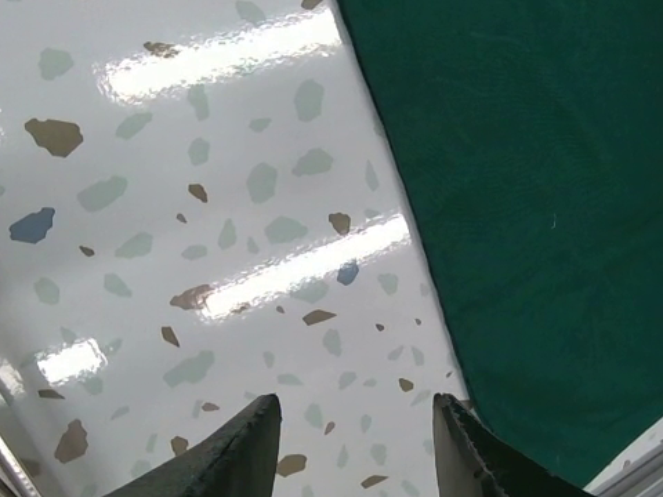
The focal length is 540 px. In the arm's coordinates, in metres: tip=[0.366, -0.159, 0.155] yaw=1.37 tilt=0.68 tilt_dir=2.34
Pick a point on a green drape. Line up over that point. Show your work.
Green drape: at (609, 261)
Going straight down, the gripper lands at: (250, 285)
Error right in the picture ≈ 0.249 m
Error up in the picture ≈ -0.008 m, after correcting for the viewing angle (in raw pixels, the point is above the landing spot)
Picture right, in the arm's axes = (cos(yaw), sin(yaw)) = (cos(1.37), sin(1.37)) = (0.199, 0.980)
Picture up, in the arm's axes = (-sin(yaw), cos(yaw)) = (-0.980, 0.199)
Move = error right × picture right + error up × picture up = 0.249 × (0.199, 0.980) + (-0.008) × (-0.980, 0.199) = (0.057, 0.242) m
New position = tip + move = (0.366, -0.159) + (0.057, 0.242) = (0.423, 0.083) m
Distance to move = √(0.057² + 0.242²) = 0.249 m
Already lined up (within 0.02 m)? 0.249 ≥ 0.02, so no
